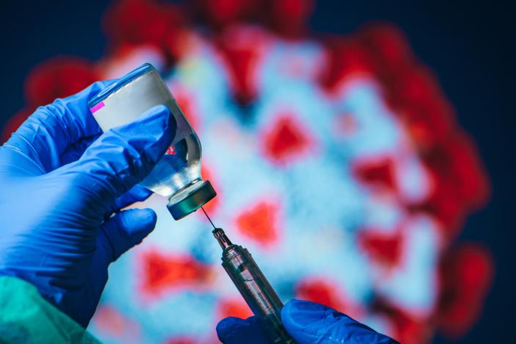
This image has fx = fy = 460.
**How long do you think the green metal vial cap is?
A) 2.1 centimetres
B) 3.5 centimetres**
A)

